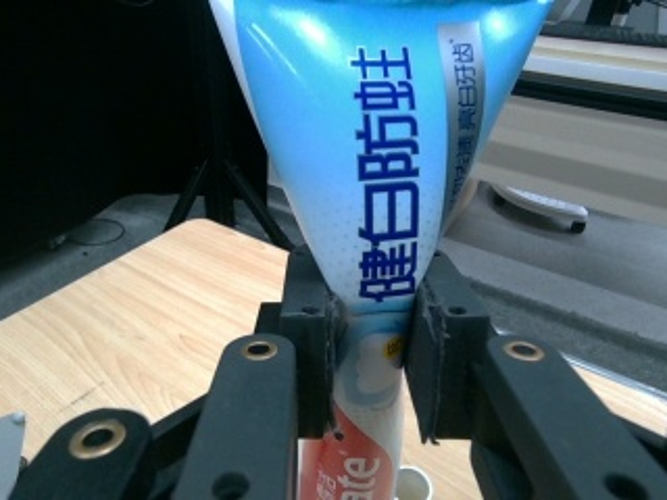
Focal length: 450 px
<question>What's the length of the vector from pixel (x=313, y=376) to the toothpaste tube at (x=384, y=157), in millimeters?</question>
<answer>39</answer>
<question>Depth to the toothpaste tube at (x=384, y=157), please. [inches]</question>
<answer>2.9</answer>
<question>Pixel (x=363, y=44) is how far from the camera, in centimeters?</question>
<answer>7.0</answer>
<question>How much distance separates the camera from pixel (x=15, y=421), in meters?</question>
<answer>0.226</answer>
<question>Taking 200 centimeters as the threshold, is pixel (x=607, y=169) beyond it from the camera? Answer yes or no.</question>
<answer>No</answer>
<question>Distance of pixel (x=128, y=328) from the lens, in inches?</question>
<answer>17.5</answer>
